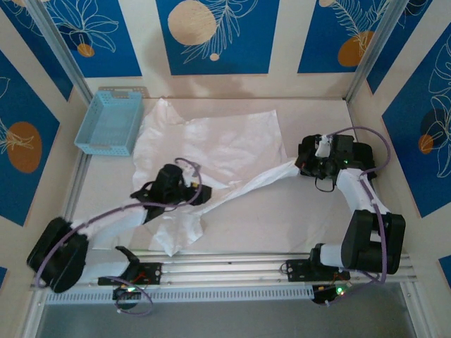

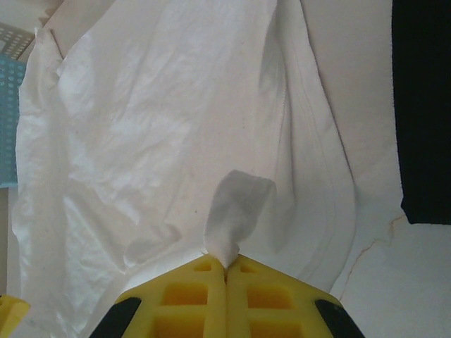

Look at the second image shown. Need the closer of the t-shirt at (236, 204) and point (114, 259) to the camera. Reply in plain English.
That would be the t-shirt at (236, 204).
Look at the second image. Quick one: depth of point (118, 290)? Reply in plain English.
I'd say 34.3 cm.
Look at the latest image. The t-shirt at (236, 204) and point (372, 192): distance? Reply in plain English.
About 11.3 cm apart.
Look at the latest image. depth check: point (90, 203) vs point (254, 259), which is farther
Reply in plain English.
Point (90, 203) is deeper.
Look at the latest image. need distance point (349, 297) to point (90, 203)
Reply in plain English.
Roughly 35.9 cm.
